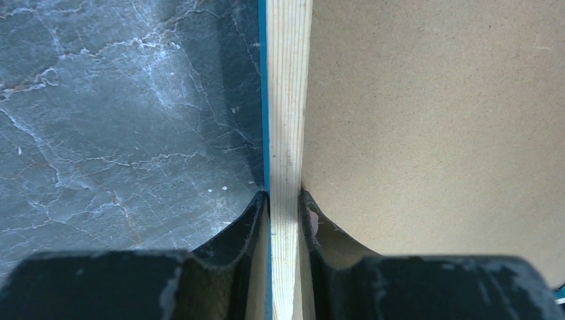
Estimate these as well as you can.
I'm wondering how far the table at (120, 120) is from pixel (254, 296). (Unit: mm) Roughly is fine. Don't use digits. ninety-two millimetres
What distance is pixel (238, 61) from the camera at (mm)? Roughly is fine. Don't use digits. one hundred twelve millimetres
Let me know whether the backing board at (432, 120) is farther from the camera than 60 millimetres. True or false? true
